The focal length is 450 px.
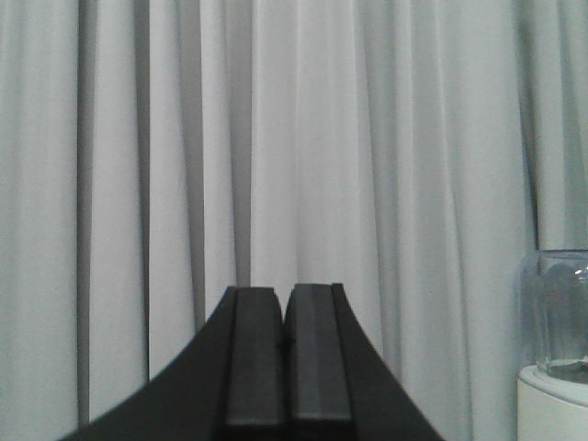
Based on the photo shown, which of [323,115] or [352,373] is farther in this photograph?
[323,115]

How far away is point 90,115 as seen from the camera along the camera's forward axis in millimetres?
738

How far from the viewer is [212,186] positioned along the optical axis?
2.381 ft

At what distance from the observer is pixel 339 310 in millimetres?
96

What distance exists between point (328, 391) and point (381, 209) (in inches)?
28.92

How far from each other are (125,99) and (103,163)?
0.110 metres

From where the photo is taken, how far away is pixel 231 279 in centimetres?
72.3

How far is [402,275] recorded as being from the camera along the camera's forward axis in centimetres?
75.0

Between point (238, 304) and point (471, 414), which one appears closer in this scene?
point (238, 304)

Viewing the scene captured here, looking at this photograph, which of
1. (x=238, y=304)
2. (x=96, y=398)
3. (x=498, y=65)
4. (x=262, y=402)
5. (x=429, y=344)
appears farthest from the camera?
(x=498, y=65)

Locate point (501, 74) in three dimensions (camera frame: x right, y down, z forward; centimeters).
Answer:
(38.9, -22.6, 81.1)

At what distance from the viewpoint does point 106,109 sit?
72.5 centimetres

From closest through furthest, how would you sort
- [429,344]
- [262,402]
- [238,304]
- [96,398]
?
[262,402], [238,304], [96,398], [429,344]

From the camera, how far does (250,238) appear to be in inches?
29.19

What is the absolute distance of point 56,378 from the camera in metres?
0.688

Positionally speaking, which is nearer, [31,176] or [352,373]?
[352,373]

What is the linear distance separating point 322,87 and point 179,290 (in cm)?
41.5

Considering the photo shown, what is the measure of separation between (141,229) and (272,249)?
0.211 m

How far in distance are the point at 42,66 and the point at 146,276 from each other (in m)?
0.368

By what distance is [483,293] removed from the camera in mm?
759

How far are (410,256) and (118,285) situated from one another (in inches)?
18.27

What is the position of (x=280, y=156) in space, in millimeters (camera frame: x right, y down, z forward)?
(-2, -76, 753)

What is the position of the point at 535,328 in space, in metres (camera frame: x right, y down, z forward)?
(0.390, 0.194, 0.705)
